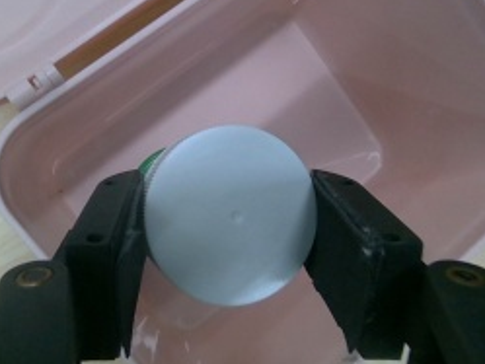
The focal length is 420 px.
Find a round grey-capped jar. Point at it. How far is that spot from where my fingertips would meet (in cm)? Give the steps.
Where the fingertips would meet: pixel (221, 205), depth ~ 11.4 cm
Round grey-capped jar: pixel (230, 215), depth ~ 9.3 cm
Ahead = object depth - fingertip depth = 9.3 - 11.4 = -2.1 cm
Right of the fingertips ~ 0.0 cm
Down from the fingertips ~ 0.1 cm
Total distance = sqrt(ahead**2 + right**2 + down**2) = sqrt((-2.1)**2 + 0.0**2 + 0.1**2) = 2.1 cm
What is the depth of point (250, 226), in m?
0.09
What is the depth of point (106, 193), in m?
0.09
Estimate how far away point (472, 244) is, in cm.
18.3
